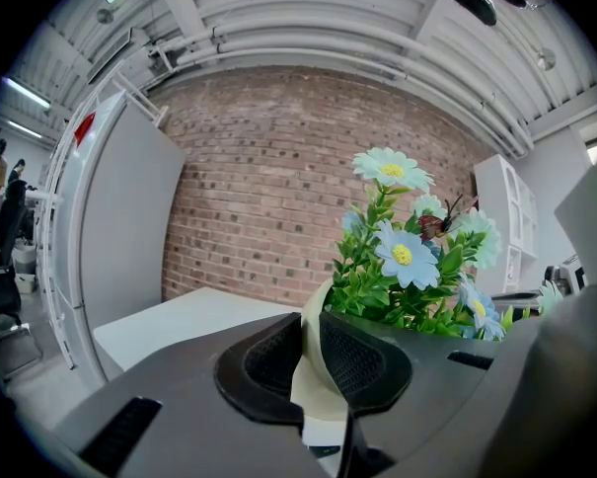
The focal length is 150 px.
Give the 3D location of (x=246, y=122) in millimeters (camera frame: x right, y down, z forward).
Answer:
(-342, -746, 799)

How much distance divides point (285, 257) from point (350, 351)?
27.76 inches

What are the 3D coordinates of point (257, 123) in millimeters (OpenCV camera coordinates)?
(-267, -726, 796)

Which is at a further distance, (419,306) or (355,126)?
(355,126)

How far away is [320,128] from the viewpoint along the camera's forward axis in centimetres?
78.2

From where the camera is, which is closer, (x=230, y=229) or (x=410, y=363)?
(x=410, y=363)

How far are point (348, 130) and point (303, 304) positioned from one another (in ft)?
3.459

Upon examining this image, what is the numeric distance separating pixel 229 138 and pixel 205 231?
0.594m

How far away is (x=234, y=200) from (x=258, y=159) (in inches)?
10.73

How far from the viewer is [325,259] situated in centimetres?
75.5

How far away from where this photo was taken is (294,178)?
30.51 inches

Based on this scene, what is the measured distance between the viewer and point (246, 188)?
78.1cm

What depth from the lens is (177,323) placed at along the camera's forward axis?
0.376m

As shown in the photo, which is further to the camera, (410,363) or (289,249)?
(289,249)

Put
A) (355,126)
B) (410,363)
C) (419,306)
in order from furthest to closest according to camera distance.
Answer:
(355,126)
(419,306)
(410,363)

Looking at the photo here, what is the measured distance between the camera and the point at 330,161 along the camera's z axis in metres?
0.773

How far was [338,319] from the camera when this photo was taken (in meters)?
0.082

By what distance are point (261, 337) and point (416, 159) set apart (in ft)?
3.947

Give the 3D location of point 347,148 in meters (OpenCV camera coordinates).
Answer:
(0.285, -0.532, 0.773)

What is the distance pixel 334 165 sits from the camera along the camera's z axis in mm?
772

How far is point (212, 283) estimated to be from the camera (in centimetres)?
76.5

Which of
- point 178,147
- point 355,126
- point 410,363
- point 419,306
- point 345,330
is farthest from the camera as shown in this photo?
point 355,126

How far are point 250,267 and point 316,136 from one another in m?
0.833
